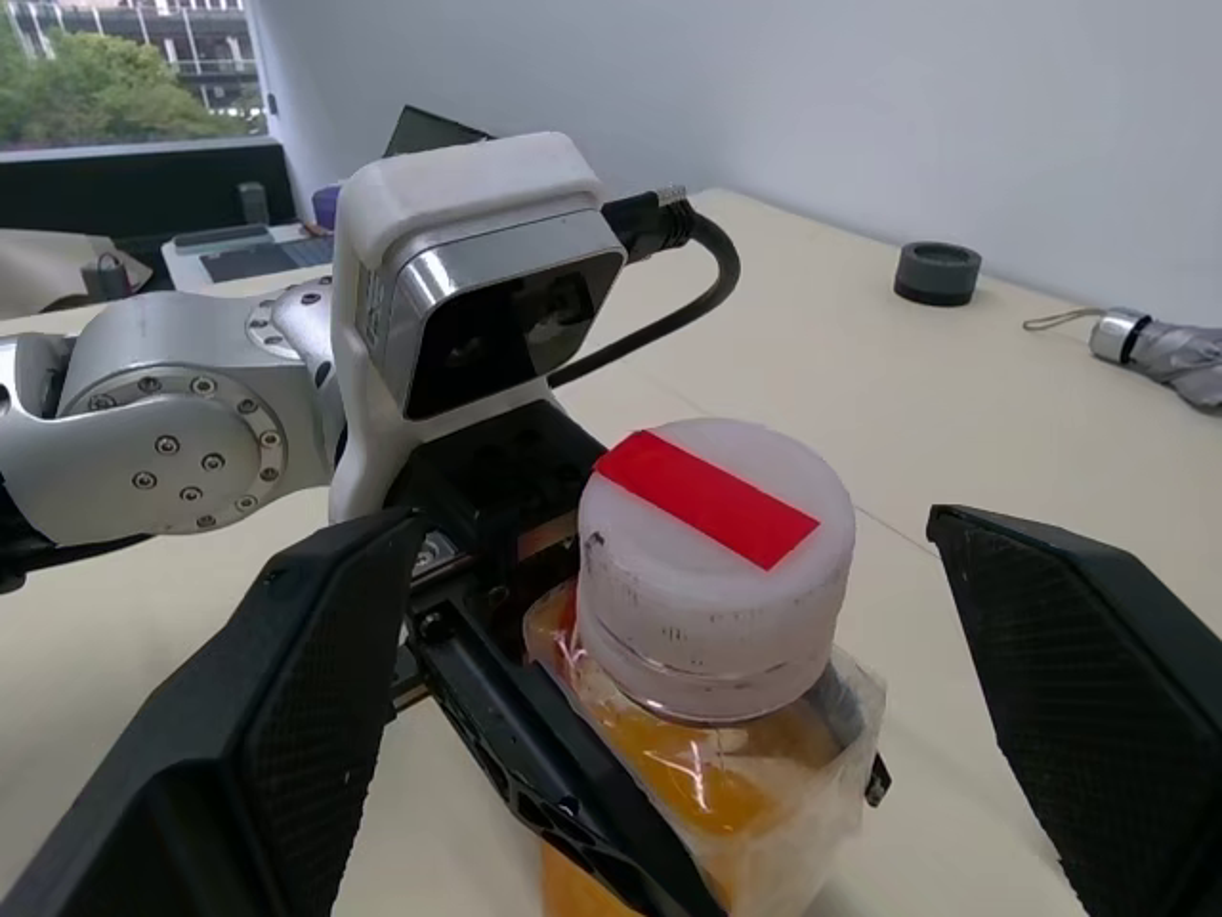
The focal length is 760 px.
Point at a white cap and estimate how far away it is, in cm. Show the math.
Position in the image: (707, 635)
Endpoints: (582, 567), (847, 573)
Size in the image = √((847 - 582)² + (573 - 567)²) = 265 px
Real size ≈ 4.0 cm
Depth = focal length × real size / size in the image = 760 × 4.0 / 265 = 11.5 cm
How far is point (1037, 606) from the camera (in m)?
0.08
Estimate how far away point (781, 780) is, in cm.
12.0
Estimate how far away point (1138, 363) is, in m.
0.52
